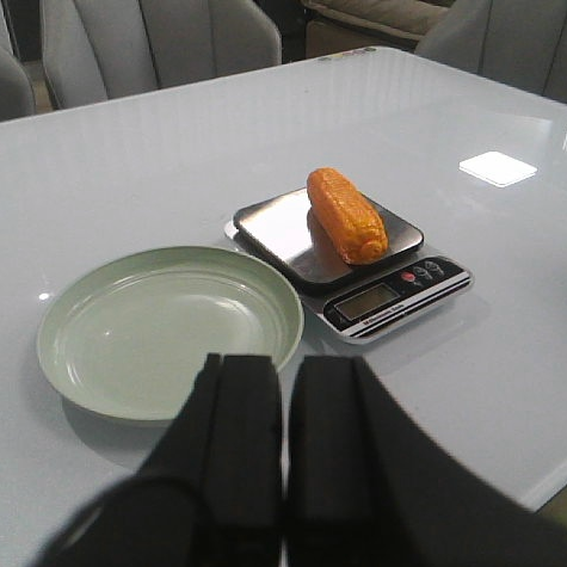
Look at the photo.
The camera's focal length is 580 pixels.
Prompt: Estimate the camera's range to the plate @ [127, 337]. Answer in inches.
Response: Looks like 18.0 in.

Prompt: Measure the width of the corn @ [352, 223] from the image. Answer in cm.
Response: Looks like 4.3 cm.

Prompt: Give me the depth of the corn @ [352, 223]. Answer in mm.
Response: Depth: 471 mm.

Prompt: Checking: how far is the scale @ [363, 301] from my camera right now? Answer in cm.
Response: It's about 47.2 cm away.

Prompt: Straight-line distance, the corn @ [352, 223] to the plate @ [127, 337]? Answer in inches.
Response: My estimate is 7.9 in.

